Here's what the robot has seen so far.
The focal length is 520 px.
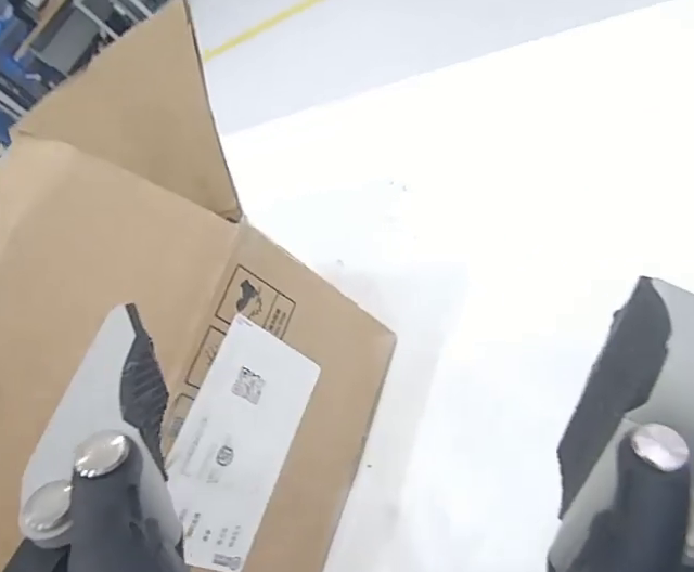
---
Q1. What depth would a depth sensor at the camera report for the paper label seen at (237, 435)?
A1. 12.0 inches

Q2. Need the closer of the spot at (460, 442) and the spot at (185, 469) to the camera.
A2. the spot at (185, 469)

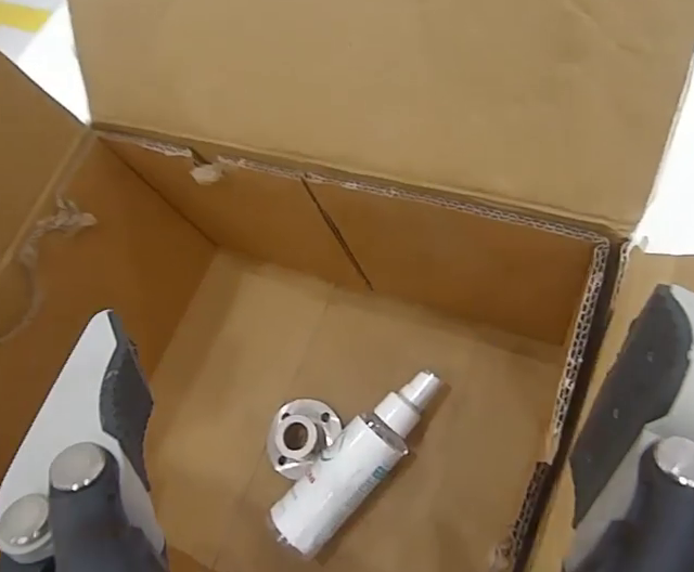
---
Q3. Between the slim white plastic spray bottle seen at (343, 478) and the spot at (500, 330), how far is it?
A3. 5.6 inches

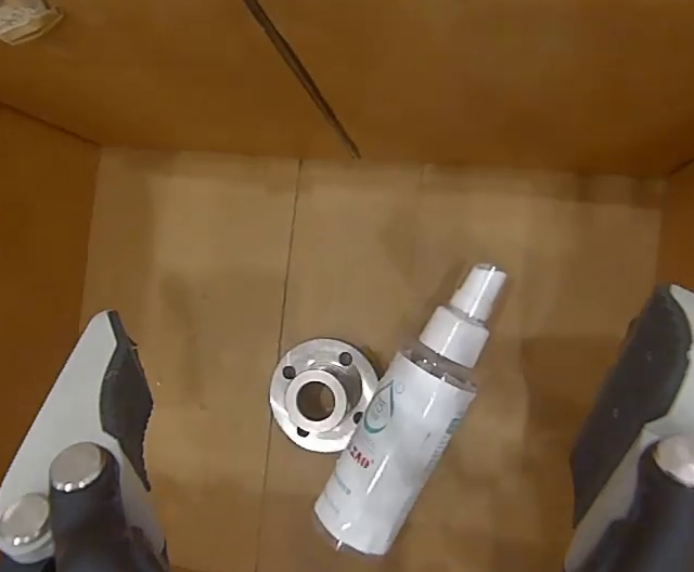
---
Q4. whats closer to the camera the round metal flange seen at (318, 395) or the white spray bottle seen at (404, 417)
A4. the white spray bottle

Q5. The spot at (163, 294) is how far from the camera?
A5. 11.1 inches

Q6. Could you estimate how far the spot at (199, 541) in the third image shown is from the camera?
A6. 10.6 inches

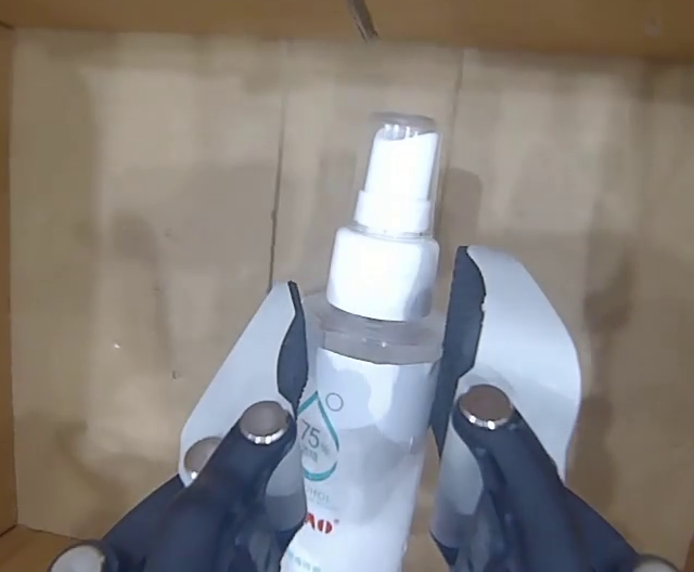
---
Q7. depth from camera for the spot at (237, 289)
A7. 8.1 inches

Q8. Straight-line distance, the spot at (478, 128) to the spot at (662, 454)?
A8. 5.4 inches

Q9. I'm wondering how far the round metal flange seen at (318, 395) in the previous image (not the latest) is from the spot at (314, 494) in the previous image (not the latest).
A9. 2.0 inches

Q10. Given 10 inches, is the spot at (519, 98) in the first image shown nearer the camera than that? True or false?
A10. false

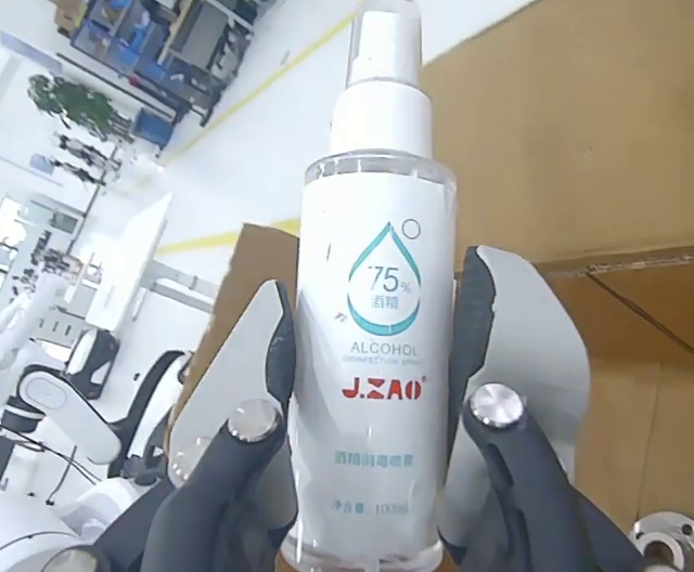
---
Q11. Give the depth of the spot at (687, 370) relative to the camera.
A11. 13.1 inches

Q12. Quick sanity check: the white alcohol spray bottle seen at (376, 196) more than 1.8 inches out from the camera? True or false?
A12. true

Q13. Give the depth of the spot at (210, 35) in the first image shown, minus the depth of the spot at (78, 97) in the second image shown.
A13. 115.6 inches

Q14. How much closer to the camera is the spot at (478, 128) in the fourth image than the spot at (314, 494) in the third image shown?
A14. 3.0 inches

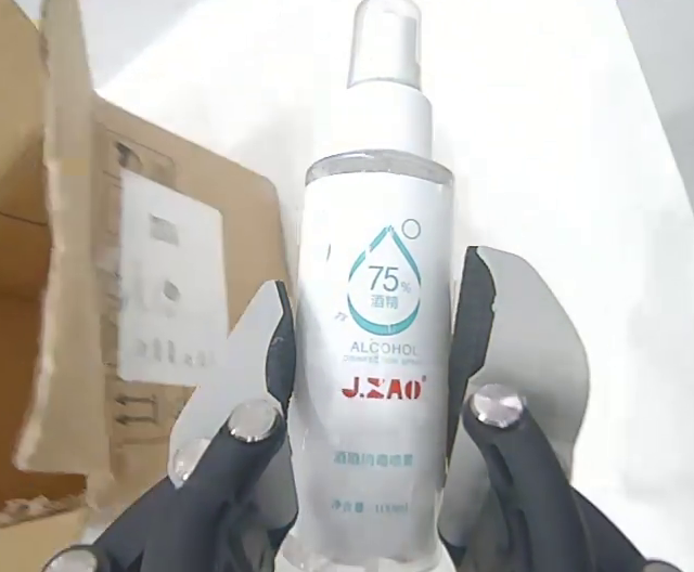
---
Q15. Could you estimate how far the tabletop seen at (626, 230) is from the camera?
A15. 10.6 inches

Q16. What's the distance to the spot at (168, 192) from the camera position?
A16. 13.6 inches

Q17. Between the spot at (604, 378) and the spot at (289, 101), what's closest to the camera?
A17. the spot at (604, 378)

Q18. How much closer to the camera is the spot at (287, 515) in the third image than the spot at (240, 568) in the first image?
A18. 1.9 inches

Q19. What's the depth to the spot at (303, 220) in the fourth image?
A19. 7.8 inches

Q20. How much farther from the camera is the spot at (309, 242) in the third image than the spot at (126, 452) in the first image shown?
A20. 7.0 inches

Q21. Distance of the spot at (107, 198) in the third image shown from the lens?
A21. 11.5 inches

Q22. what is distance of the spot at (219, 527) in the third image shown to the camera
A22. 10.5 inches

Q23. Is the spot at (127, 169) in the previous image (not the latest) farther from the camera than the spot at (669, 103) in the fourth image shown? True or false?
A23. true

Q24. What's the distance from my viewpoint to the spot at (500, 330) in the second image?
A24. 13.9 inches

